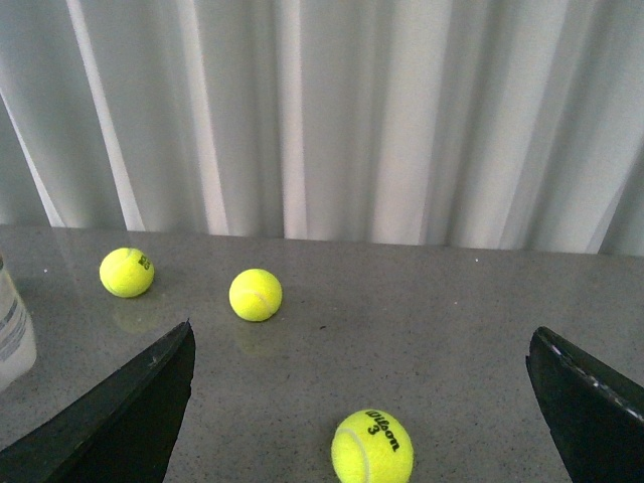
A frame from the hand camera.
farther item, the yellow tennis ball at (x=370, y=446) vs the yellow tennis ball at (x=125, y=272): The yellow tennis ball at (x=125, y=272)
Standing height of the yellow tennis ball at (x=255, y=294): 64 mm
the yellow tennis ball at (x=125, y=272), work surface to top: 65 mm
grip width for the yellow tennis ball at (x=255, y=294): 65 mm
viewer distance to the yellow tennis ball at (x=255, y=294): 491 mm
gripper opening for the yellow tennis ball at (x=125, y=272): 66 mm
